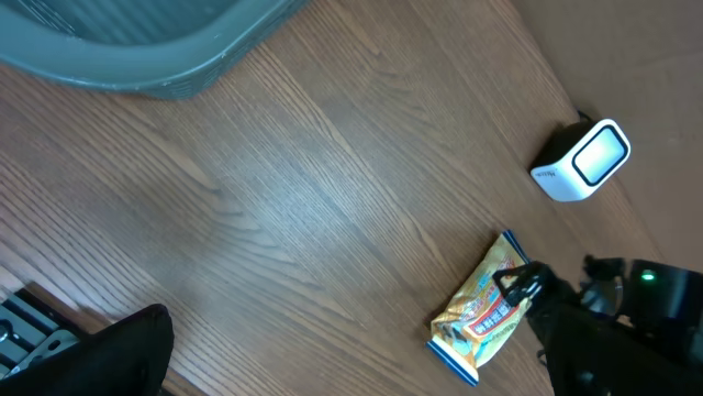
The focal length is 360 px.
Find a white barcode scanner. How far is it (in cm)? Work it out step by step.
Position in the image: (584, 153)
Opposite edges: (557, 132), (603, 182)
Apparent span = sqrt((603 - 557)^2 + (182 - 132)^2) = 68 px
Physical span ≈ 10.7 cm
Depth = focal length * physical span / apparent span = 360 * 10.7 / 68 = 56.6 cm
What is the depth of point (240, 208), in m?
0.432
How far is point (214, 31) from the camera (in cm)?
15.7
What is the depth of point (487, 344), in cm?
53.3
